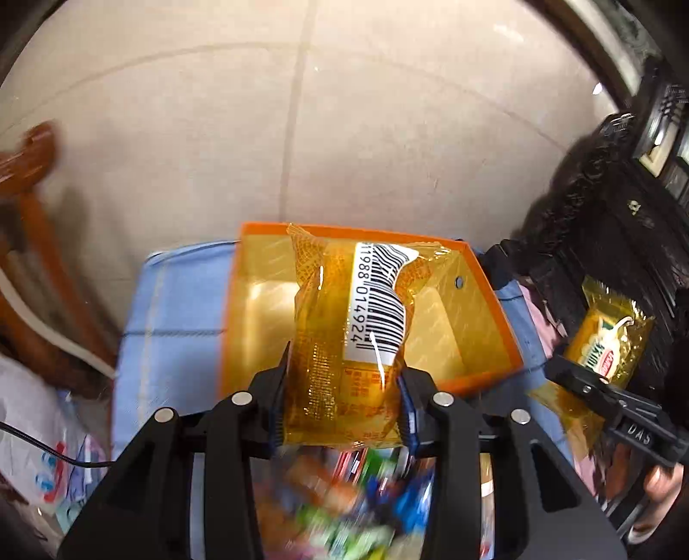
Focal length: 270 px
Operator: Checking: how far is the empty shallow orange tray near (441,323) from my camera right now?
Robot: Approximately 0.418 m
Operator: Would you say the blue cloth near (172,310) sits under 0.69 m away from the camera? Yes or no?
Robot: Yes
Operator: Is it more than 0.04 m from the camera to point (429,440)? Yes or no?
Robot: Yes
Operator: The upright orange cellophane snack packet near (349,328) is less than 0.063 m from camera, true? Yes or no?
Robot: No
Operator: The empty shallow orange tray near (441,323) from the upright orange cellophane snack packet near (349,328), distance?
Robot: Approximately 0.360 m
